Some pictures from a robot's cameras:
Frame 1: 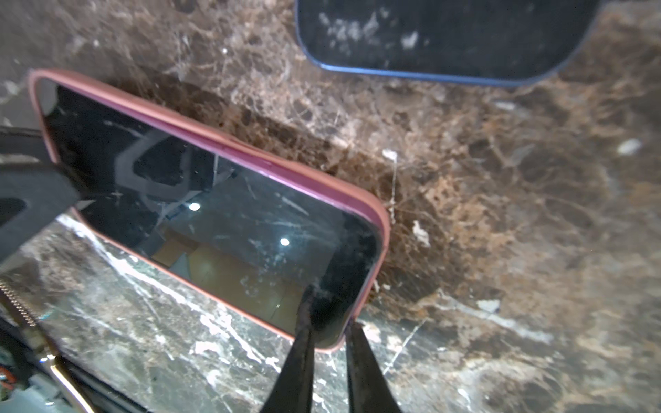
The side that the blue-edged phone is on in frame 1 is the right.
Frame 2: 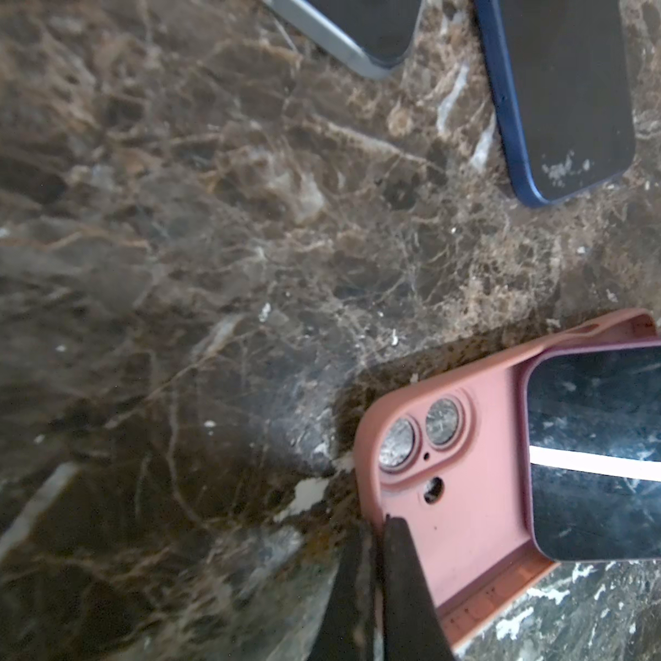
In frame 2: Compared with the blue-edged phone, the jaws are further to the left in the image.
